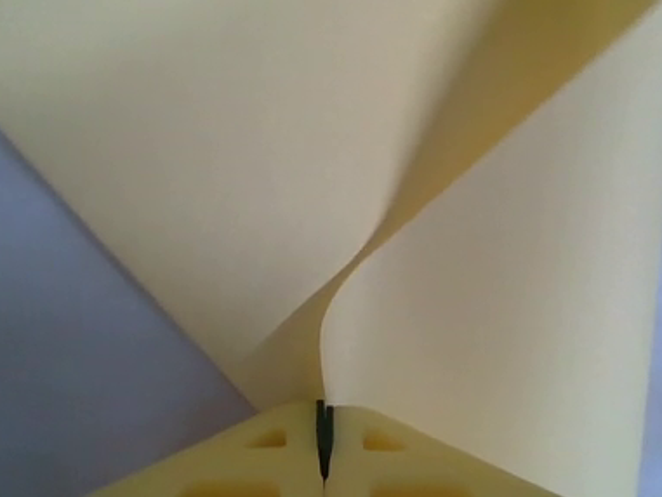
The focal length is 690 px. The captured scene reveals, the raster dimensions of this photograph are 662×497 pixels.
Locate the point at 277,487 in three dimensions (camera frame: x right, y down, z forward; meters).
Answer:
(-0.006, 0.025, 0.073)

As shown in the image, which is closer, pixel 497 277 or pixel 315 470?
pixel 315 470

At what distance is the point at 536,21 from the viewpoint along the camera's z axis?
10.4 centimetres

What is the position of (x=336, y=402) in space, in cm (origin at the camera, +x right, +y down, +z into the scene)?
(0.1, 2.2, 9.9)

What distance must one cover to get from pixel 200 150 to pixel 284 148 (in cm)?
1.1

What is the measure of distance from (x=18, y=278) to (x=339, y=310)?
1.66 inches

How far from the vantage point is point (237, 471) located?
0.075 meters

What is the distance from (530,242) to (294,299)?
1.56 inches

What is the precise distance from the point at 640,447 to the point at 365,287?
0.063 m

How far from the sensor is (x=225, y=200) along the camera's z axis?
89 millimetres

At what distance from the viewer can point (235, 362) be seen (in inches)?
3.65

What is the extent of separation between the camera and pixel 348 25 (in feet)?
0.302

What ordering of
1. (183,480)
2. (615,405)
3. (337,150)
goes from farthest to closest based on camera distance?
(615,405), (337,150), (183,480)

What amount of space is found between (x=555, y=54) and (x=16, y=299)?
0.085 meters

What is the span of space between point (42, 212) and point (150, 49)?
0.024 m

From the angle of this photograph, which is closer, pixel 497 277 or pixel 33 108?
pixel 33 108

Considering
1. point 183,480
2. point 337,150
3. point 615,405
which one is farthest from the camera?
point 615,405

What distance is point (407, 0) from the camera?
0.312 ft

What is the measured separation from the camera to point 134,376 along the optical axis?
8.8 centimetres

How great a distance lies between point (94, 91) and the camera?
0.267 ft

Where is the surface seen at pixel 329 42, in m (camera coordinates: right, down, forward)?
(0.000, -0.028, 0.091)

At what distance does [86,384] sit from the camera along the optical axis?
0.086 meters

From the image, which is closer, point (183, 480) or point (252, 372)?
point (183, 480)
